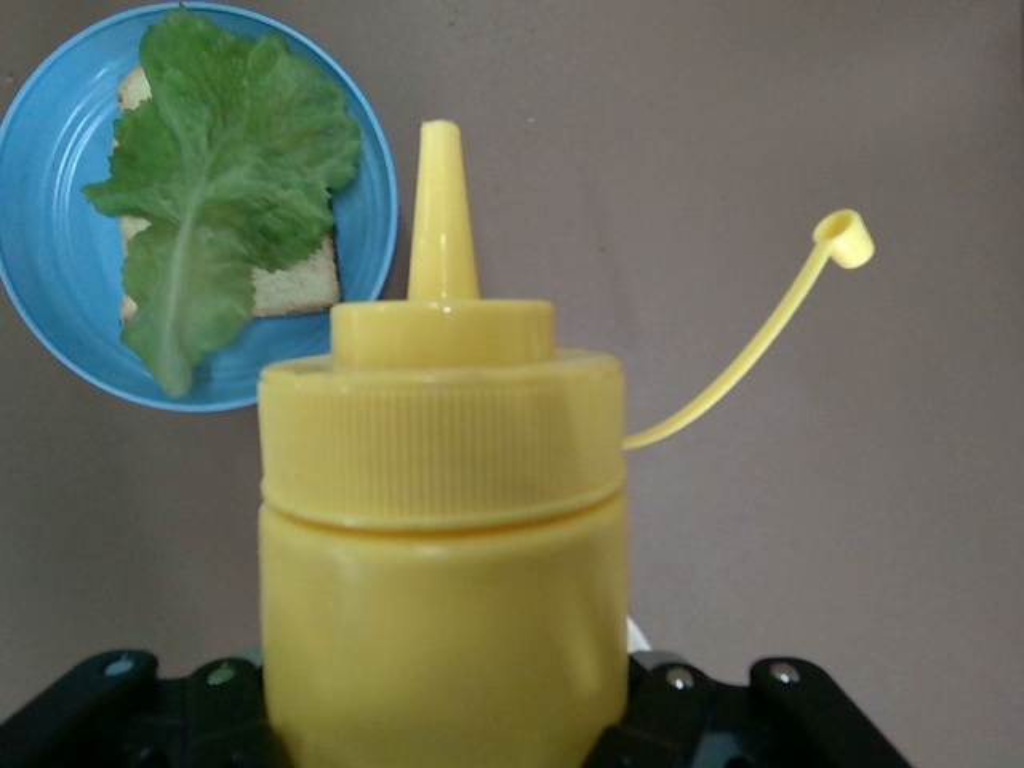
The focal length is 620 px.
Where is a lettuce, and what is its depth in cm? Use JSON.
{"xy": [226, 178], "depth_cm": 28.7}
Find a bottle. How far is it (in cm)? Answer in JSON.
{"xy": [440, 530], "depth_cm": 8.0}
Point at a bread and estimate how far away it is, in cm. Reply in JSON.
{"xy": [296, 288], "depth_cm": 30.9}
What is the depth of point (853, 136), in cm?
33.0
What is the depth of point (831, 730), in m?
0.087
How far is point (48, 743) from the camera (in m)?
0.087
